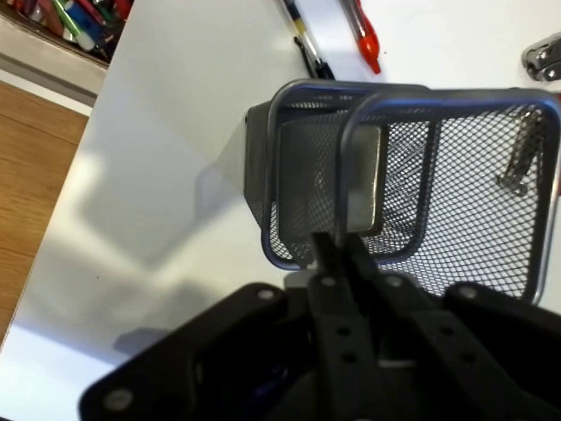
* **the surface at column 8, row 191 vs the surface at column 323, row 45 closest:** The surface at column 323, row 45.
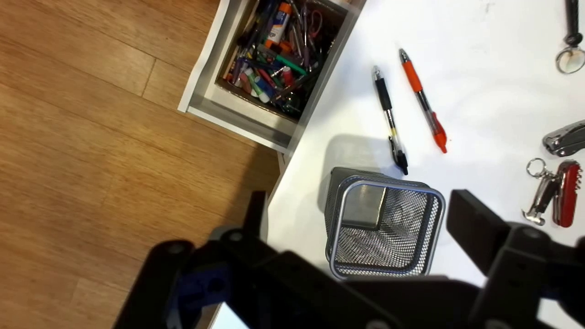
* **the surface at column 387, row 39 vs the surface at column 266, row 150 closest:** The surface at column 387, row 39.
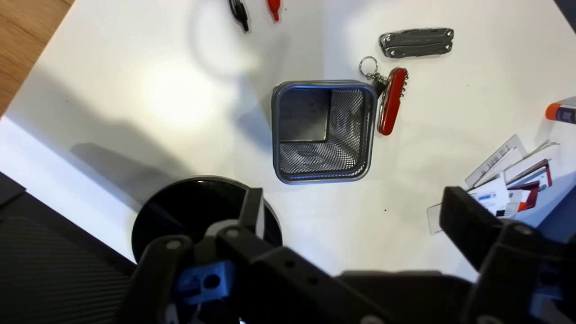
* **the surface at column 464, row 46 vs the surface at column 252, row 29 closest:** The surface at column 252, row 29.
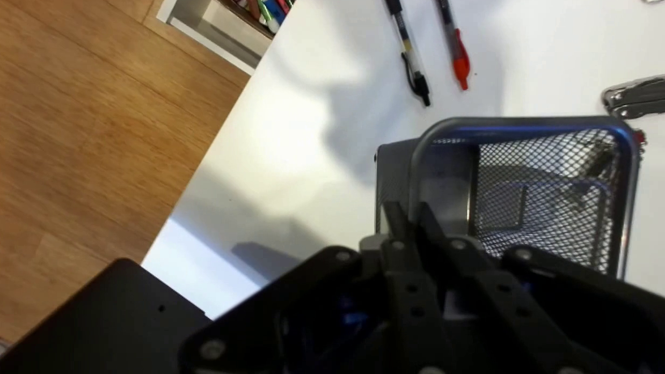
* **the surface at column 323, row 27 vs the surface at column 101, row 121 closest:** The surface at column 323, row 27.
